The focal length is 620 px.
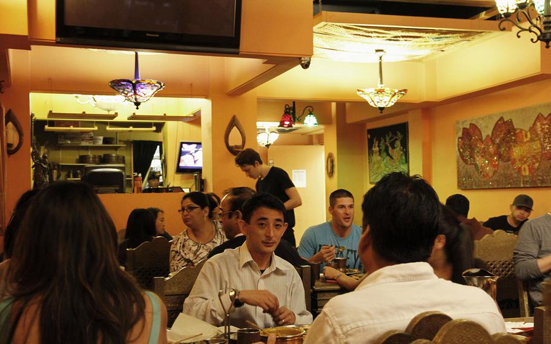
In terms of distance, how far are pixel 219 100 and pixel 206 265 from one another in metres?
5.77

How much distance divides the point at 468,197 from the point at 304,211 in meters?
5.37

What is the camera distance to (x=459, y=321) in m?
1.35

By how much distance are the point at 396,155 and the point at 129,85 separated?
6.30 m

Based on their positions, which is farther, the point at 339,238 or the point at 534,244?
the point at 339,238

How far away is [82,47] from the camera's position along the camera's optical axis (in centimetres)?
547

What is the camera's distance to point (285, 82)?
915cm

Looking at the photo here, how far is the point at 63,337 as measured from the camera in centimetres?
150

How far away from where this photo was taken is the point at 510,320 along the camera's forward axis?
116 inches

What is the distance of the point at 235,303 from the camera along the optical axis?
8.93 ft

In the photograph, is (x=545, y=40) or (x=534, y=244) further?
(x=545, y=40)

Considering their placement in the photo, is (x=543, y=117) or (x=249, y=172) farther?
(x=543, y=117)

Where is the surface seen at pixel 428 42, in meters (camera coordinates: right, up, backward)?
(1.94, 1.65, -7.84)

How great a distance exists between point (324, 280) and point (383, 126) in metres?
8.61

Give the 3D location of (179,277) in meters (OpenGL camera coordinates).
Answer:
(-0.51, -0.56, -3.25)

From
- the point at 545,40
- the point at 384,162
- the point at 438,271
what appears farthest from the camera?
the point at 384,162

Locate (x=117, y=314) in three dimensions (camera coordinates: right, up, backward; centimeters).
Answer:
(-40, -36, -157)

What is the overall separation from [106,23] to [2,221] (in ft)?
8.64

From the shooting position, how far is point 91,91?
812 centimetres

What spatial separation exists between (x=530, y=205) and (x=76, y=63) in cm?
600

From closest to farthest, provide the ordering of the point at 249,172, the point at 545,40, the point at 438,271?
1. the point at 438,271
2. the point at 545,40
3. the point at 249,172

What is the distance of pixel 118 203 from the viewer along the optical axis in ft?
28.1

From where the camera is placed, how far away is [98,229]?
158 cm
